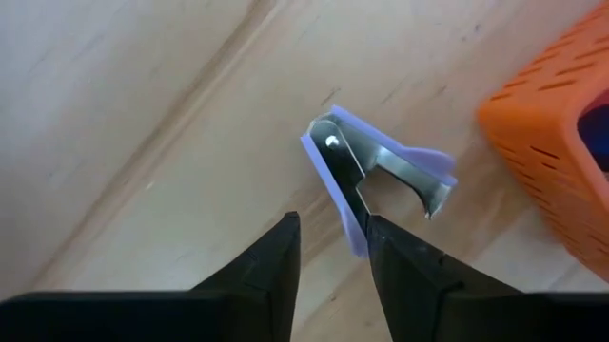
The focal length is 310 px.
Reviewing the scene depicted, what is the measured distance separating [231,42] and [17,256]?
115mm

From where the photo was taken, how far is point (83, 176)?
0.376ft

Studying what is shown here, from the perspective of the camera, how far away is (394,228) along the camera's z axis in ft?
0.305

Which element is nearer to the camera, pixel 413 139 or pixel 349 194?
pixel 349 194

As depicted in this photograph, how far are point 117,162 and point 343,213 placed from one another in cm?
8.7

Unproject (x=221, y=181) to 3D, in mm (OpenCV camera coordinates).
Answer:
(-34, 3, 123)

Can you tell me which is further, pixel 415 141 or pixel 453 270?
pixel 415 141

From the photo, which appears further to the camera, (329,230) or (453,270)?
(329,230)

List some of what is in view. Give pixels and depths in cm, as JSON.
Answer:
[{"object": "purple staple remover", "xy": [347, 173], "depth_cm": 10.8}]

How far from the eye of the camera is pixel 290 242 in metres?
0.083

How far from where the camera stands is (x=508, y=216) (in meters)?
0.145

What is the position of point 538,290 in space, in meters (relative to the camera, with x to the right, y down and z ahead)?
(0.119, 0.060, 0.157)

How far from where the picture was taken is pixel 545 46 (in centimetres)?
13.2

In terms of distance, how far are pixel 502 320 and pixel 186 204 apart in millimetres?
110

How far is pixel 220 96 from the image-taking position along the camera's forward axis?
0.381 feet

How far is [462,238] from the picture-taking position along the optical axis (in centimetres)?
14.4

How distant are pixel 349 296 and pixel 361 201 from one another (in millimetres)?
57

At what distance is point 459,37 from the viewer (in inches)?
4.95
